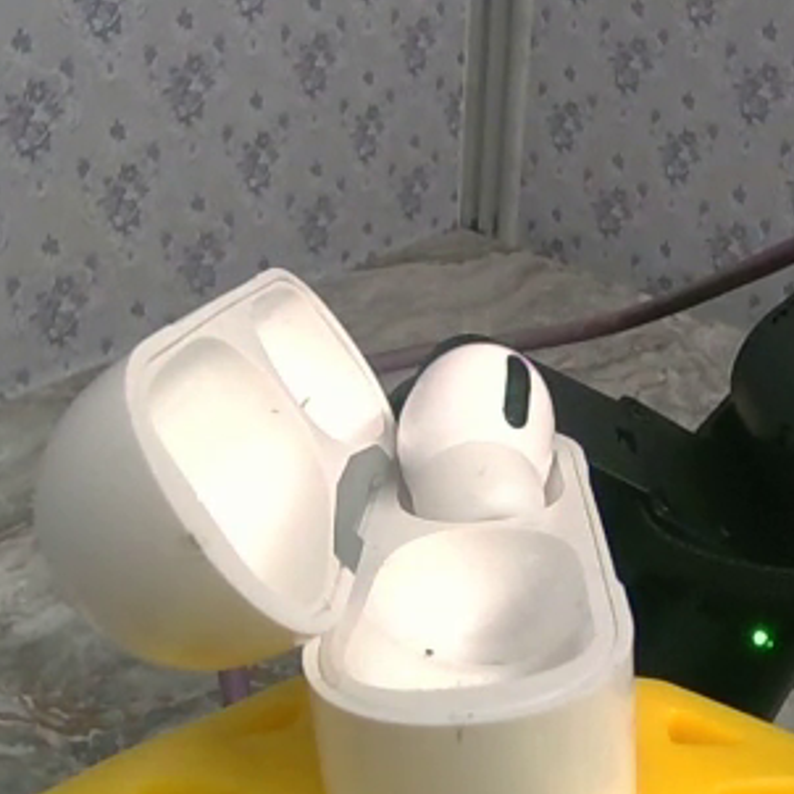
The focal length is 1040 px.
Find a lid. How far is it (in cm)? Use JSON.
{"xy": [214, 466], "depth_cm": 6.4}
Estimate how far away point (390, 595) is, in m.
0.072
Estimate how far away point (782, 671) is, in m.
0.244
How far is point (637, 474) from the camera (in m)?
0.235
